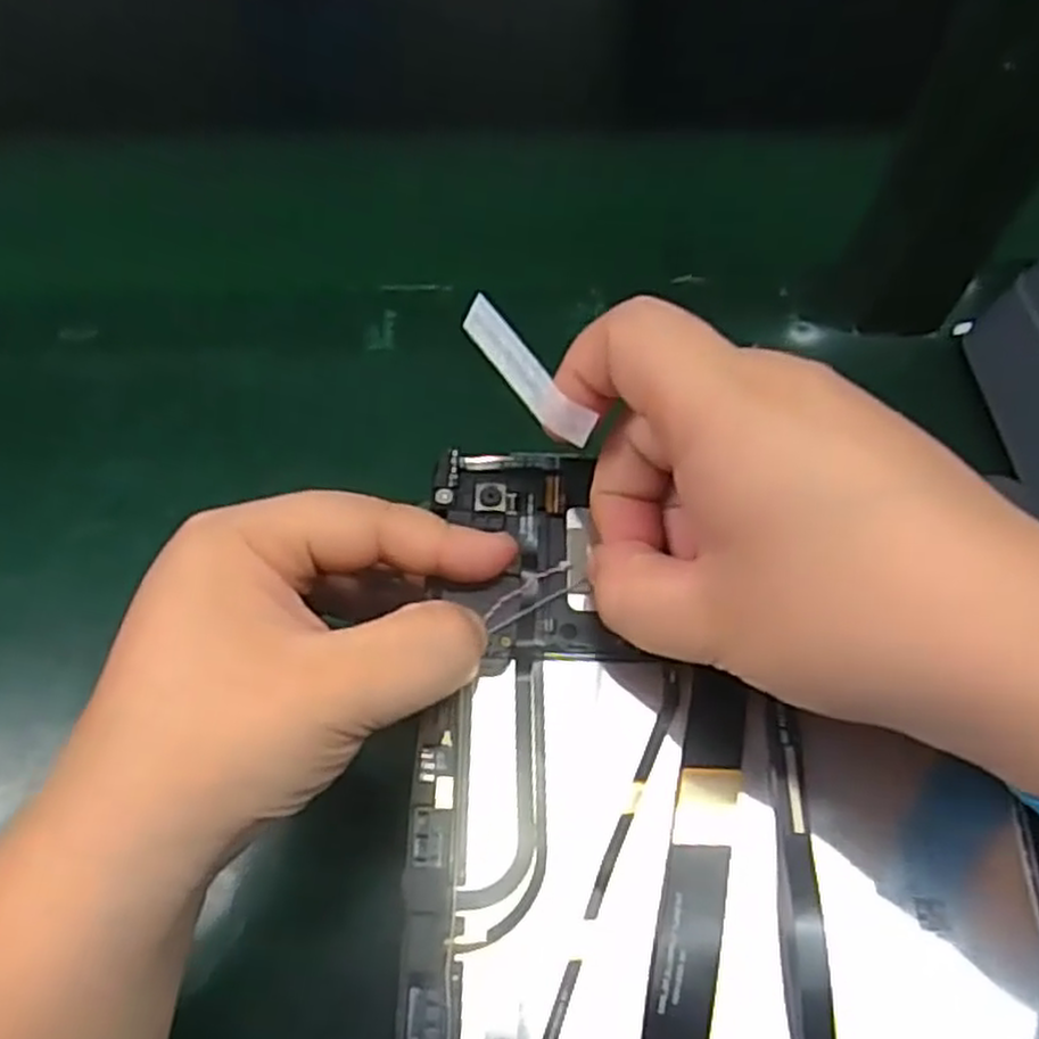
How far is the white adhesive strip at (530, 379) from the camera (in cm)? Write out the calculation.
Edge pixels: (466, 312), (587, 441)
Real span ≈ 4.5 cm
Span in pixels = √((587 − 466)² + (441 − 312)²) = 177 px
Focal length ≈ 850 px
Distance = focal length × real span / span in pixels = 850 × 4.5 / 177 = 21.6 cm
